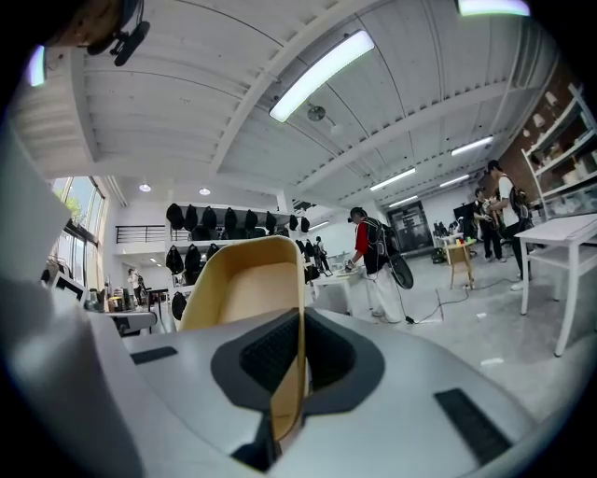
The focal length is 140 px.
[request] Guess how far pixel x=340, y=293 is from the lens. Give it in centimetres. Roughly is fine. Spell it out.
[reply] One hundred twenty-one centimetres.
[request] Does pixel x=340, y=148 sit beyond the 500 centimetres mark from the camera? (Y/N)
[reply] N.
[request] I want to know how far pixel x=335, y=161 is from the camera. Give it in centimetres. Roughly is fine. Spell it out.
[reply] Two hundred fifty-three centimetres.
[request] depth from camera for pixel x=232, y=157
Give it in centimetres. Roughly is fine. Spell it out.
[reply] One hundred ninety-five centimetres.
